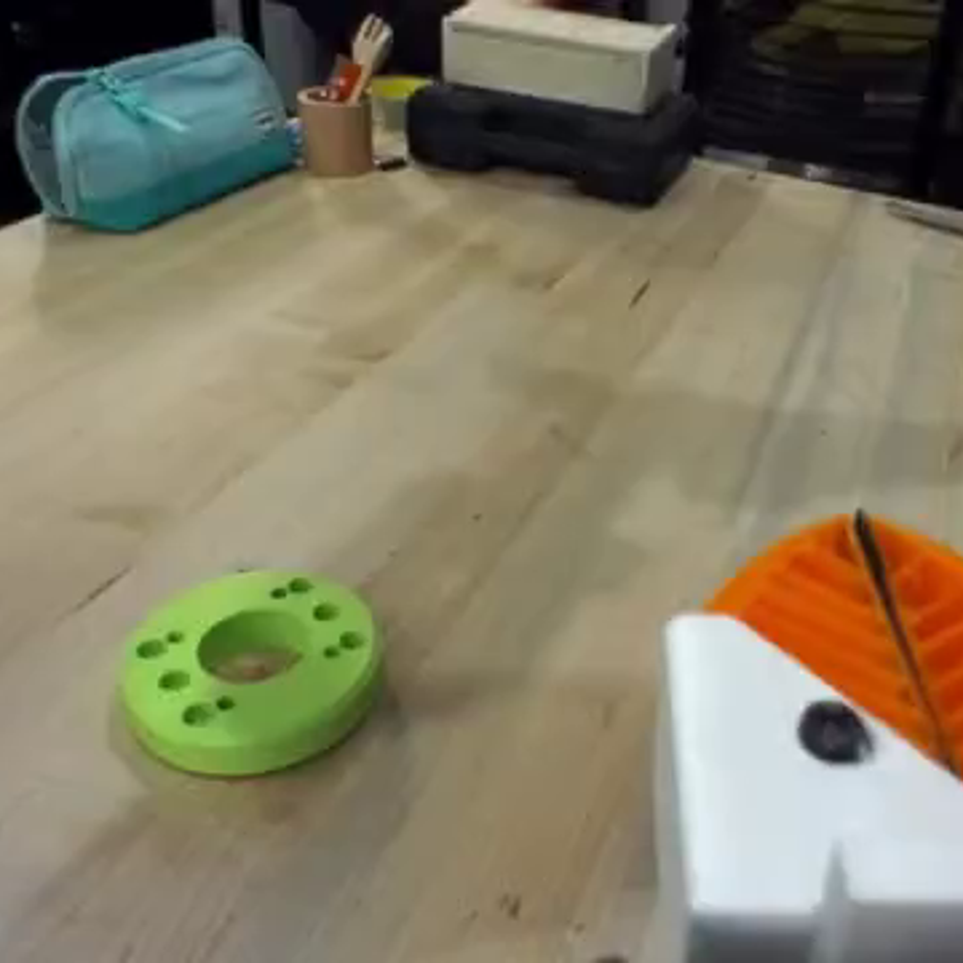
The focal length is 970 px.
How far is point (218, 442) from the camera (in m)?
0.482
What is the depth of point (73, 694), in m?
0.347
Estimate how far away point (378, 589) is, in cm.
40.8
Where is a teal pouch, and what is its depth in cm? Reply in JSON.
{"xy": [148, 121], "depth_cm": 67.0}
